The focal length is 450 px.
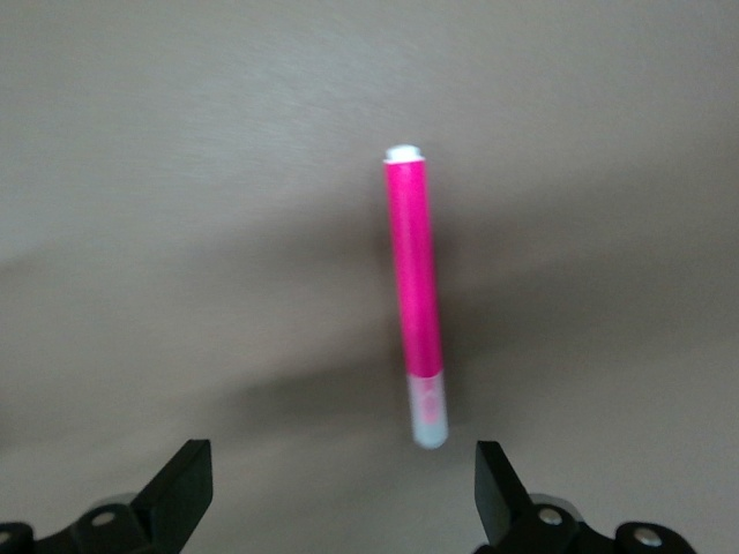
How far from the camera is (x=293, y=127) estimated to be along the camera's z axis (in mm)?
175

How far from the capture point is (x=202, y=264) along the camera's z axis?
188 mm

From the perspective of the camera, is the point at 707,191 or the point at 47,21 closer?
the point at 47,21

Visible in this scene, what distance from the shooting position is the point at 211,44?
0.167 metres

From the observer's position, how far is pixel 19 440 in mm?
205

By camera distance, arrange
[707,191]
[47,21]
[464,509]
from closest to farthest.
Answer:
[47,21] < [707,191] < [464,509]

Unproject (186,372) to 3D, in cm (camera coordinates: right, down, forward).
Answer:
(-8.4, 4.0, 20.0)

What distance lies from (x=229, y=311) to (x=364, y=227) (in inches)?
2.70

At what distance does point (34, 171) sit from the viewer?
0.176 m

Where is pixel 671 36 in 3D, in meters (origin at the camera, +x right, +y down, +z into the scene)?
(0.116, -0.095, 0.172)

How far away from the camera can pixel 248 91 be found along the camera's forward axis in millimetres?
171

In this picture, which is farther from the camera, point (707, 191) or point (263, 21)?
point (707, 191)

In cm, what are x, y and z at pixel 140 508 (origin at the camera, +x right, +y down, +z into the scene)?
(-5.9, 5.8, 11.3)

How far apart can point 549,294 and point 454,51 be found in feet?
0.355

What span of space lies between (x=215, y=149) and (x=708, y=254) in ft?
0.703

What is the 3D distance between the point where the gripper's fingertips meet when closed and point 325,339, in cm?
5.1

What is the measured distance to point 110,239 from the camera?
18.4 cm

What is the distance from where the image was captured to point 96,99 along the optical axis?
0.170m

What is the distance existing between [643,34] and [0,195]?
0.856ft

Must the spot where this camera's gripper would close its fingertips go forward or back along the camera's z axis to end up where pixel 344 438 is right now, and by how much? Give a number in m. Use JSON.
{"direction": "forward", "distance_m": 0.047}

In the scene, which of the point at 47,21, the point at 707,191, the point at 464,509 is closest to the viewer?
the point at 47,21

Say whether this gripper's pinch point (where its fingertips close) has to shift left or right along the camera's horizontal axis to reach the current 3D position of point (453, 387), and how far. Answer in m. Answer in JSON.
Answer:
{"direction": "right", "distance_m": 0.047}

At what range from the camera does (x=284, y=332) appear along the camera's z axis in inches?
7.74

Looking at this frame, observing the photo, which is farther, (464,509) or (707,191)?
(464,509)

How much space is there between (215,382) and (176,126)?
4.33 inches

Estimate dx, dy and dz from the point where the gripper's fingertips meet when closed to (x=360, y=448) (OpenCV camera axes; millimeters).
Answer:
(4, 17, 48)

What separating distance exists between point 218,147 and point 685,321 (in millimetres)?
217
